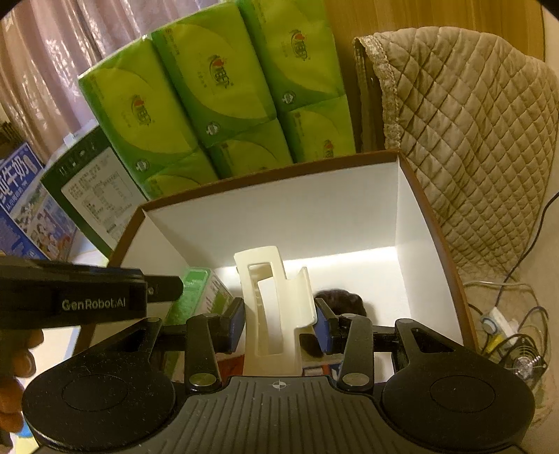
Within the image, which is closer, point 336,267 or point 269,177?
point 269,177

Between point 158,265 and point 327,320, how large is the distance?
210 millimetres

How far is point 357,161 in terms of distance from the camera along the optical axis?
191 millimetres

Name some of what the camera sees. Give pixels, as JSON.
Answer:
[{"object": "cream plastic holder", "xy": [276, 307]}]

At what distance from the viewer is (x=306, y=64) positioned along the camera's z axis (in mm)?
214

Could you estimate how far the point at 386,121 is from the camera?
297 millimetres

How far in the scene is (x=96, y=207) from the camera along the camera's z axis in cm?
30.8

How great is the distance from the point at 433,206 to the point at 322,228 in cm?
24.4

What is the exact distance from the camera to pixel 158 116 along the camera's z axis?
0.209m

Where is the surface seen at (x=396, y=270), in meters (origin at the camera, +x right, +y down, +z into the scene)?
(0.119, 0.028, 0.244)

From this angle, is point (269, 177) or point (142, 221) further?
point (142, 221)

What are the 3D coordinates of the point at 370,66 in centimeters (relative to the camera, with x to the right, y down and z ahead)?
(11.4, -22.0, 25.9)

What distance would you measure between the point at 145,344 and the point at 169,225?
0.670ft

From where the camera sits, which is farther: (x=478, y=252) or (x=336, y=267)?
(x=478, y=252)

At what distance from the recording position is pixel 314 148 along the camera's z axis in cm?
28.2

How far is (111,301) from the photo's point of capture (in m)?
0.102

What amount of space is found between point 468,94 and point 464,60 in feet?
0.173

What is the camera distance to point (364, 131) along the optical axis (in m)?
0.340
